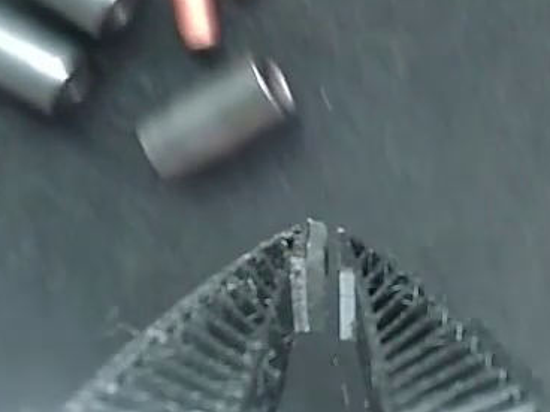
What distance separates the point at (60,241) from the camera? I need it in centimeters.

It's 20.3 cm away.

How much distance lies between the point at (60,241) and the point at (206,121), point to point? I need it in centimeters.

6.3 cm

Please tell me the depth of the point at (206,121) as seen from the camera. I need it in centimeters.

The point at (206,121) sits about 16.9 cm away.

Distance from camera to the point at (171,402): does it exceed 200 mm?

no

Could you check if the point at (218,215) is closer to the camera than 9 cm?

no

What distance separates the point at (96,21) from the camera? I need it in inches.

Roughly 6.6 in from the viewpoint.

